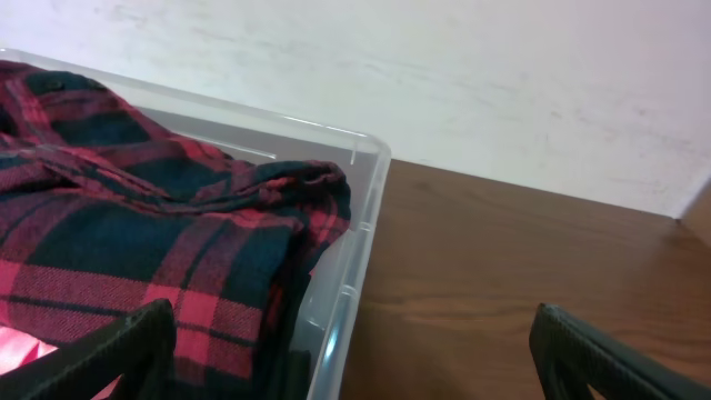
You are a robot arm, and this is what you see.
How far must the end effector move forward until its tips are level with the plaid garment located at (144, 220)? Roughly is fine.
Approx. 8 cm.

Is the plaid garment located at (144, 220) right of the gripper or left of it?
I'm going with left.

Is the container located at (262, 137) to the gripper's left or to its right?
Going by the photo, left.

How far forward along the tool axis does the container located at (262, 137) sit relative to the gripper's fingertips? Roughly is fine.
Estimated 26 cm.

